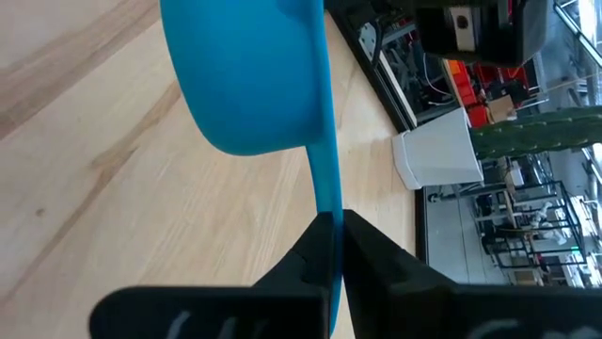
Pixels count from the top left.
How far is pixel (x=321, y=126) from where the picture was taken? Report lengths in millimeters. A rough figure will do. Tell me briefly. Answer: Somewhere near 83mm.
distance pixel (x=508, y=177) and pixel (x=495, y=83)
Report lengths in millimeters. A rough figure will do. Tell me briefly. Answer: Around 1256mm.
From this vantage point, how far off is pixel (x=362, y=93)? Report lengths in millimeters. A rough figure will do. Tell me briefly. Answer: Roughly 543mm.
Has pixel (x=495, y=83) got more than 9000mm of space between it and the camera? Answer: no
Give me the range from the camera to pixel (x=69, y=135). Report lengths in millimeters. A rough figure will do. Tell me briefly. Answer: 160mm or so.
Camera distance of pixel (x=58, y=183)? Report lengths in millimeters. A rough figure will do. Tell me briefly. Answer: Roughly 151mm.
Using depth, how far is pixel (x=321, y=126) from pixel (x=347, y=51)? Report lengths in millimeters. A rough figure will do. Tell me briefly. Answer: Close to 499mm.
